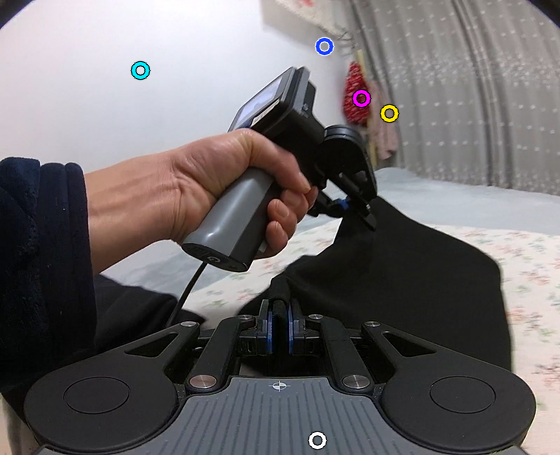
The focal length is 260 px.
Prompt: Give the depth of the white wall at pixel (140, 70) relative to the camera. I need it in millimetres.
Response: 792 millimetres

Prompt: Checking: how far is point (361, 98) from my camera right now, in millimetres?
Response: 1838 millimetres

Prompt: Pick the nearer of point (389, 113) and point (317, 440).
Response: point (317, 440)

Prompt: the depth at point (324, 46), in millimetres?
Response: 1692 millimetres

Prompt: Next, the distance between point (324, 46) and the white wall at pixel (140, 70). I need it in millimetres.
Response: 1584 millimetres

